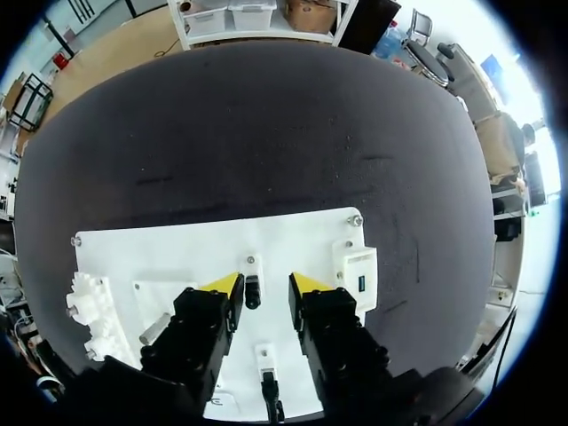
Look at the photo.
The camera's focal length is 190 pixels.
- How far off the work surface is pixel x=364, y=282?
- 3.0 centimeters.
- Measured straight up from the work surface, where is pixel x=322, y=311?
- 7.3 centimeters.
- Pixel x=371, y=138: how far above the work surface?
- 0.0 centimeters.
